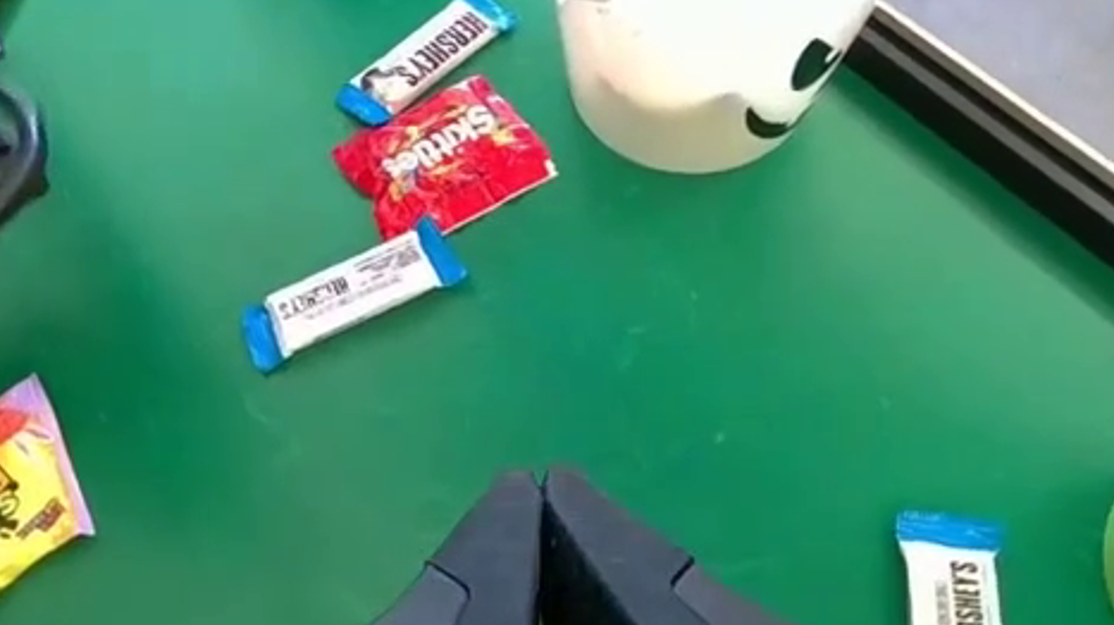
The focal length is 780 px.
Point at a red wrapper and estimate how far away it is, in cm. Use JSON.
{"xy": [459, 158], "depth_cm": 35.0}
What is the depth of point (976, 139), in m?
0.325
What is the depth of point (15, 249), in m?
0.362
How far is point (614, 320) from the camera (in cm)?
31.9
